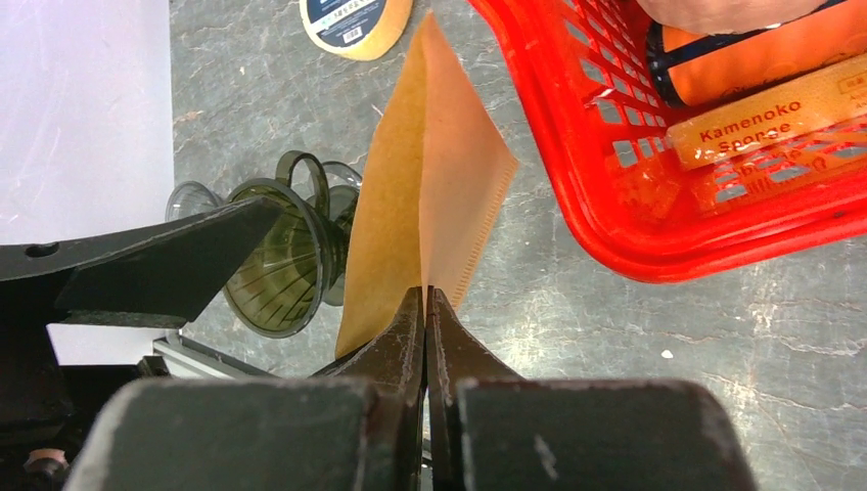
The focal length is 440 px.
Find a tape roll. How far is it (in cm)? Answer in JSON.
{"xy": [353, 28], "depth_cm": 39.1}
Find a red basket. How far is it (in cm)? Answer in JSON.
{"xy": [673, 224], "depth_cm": 11.4}
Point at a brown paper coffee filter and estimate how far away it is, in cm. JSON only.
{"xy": [405, 220], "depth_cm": 13.8}
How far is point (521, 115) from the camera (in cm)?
36.7
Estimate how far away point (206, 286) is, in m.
0.191
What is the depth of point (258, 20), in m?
0.503
